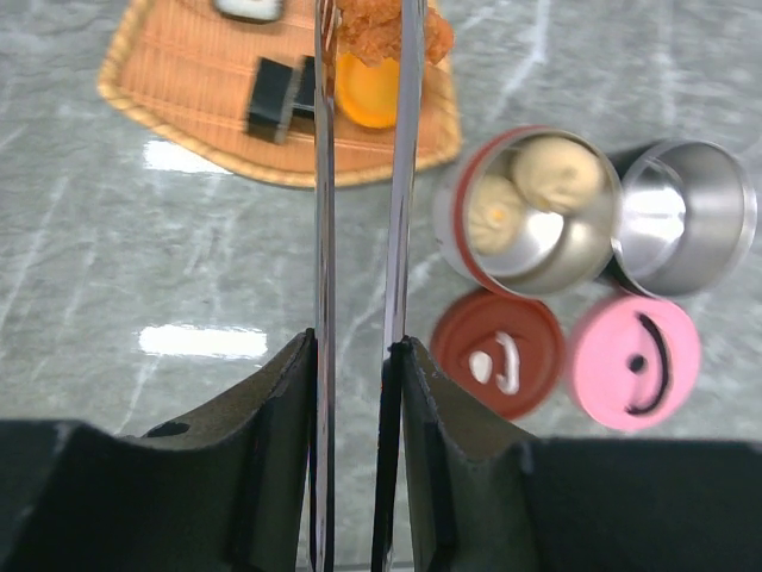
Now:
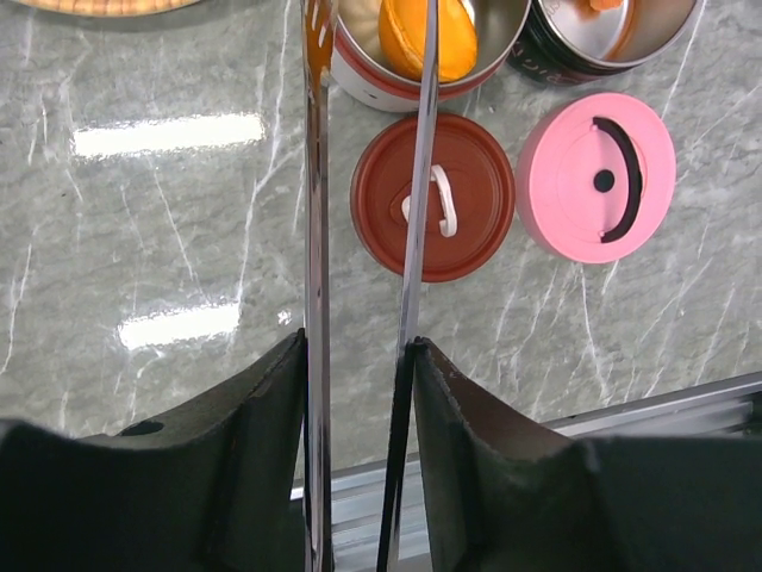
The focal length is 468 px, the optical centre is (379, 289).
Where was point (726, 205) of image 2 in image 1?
[736, 395]
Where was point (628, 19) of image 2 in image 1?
[677, 240]
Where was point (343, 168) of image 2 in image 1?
[428, 317]
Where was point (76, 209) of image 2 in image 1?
[212, 314]
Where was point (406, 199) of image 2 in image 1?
[476, 353]
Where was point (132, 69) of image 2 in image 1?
[284, 216]
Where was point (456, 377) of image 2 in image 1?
on the gripper
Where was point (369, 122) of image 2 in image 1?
[458, 284]
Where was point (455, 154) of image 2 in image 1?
[521, 324]
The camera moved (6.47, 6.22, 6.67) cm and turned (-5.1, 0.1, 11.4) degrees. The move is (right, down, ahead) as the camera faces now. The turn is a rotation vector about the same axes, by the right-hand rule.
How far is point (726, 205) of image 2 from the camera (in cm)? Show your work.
In image 1: (736, 395)
Lens distortion: small
Without the rotation = (736, 395) rotated by (5.1, -0.1, -11.4) degrees = (741, 281)
Disparity in y = 281 - 205 = 76 px
Pixels from centre = 281 - 289 = -8 px
Depth = (focal length * move down - pixels from centre * move ahead) / disparity = (468 * 6.22 - (-8) * 6.67) / 76 = (2910.96 - (-53.36)) / 76 = 2964.32 / 76 = 39.0 cm
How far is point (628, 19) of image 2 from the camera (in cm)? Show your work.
In image 1: (677, 240)
Lens distortion: small
Without the rotation = (677, 240) rotated by (5.1, -0.1, -11.4) degrees = (662, 138)
Disparity in y = 138 - 19 = 119 px
Pixels from centre = 138 - 289 = -151 px
Depth = (focal length * move down - pixels from centre * move ahead) / disparity = (468 * 6.22 - (-151) * 6.67) / 119 = (2910.96 - (-1007.17)) / 119 = 3918.13 / 119 = 32.9 cm
